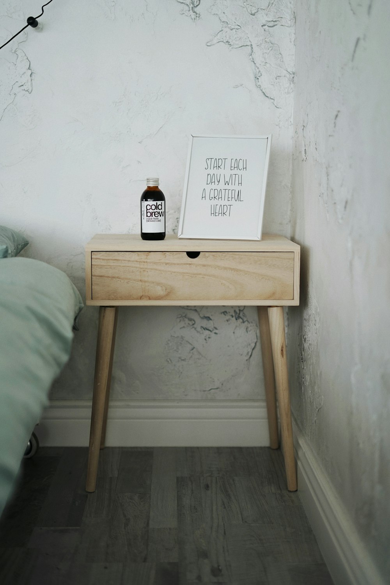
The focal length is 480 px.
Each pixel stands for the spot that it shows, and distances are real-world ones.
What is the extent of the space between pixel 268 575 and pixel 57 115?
137 centimetres

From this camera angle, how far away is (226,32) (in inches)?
57.8

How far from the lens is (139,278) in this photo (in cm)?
128

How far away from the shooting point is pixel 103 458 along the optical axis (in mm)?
1553

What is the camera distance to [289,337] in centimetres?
162

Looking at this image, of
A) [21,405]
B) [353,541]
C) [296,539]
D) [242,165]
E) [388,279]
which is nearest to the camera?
[21,405]

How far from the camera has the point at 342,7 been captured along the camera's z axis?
3.41 feet

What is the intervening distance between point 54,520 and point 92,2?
147cm

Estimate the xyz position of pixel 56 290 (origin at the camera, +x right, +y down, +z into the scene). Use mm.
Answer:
(-299, -4, 1041)

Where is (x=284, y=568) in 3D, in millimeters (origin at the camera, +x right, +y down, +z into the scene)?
(198, 614, 1074)

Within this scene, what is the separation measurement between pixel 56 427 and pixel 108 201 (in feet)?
2.53

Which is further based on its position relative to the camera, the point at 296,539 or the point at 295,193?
the point at 295,193

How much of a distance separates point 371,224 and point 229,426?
0.98 m

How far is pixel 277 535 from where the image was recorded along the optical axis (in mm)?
1186

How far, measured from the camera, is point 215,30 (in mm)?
1468

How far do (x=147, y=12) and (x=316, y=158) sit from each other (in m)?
0.71

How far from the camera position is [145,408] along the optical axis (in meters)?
1.64

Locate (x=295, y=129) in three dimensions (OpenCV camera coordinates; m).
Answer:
(0.31, -0.51, 1.50)

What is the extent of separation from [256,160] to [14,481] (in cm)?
108

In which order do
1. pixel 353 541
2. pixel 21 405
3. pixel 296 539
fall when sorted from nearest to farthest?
1. pixel 21 405
2. pixel 353 541
3. pixel 296 539

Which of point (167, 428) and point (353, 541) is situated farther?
point (167, 428)

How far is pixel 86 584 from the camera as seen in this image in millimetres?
1022

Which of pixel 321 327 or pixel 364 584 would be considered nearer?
pixel 364 584
